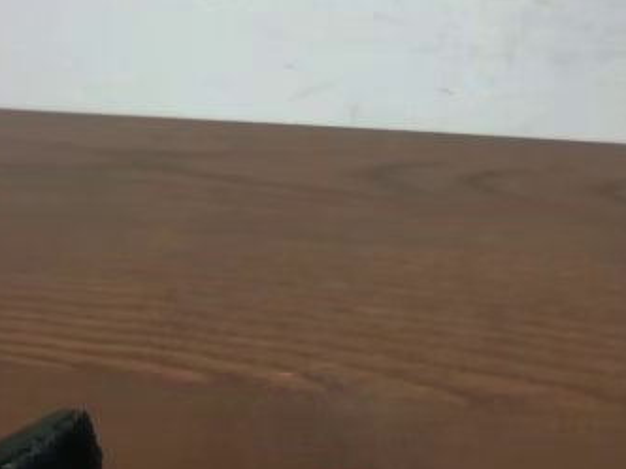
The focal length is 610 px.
the spot at (293, 119) depth value: 0.63 metres
distant one of the spot at (55, 72), the spot at (180, 462): the spot at (55, 72)
farther from lens, the spot at (572, 292) or the spot at (525, 196): the spot at (525, 196)
the spot at (447, 168)–the spot at (525, 196) distance: 0.08 metres
